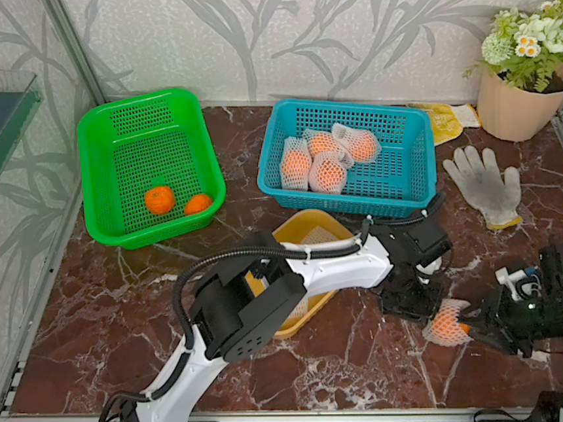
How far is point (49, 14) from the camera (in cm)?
101.8
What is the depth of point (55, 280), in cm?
94.2
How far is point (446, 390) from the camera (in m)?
0.811
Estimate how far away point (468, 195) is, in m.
1.055
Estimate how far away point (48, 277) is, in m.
0.985
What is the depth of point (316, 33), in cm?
111.7
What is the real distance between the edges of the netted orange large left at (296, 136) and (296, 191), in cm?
12.5
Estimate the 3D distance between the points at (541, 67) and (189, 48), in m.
0.764
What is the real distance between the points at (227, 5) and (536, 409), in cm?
92.4
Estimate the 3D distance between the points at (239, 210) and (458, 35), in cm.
64.3
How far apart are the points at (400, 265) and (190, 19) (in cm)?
72.3
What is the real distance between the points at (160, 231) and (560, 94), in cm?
86.0
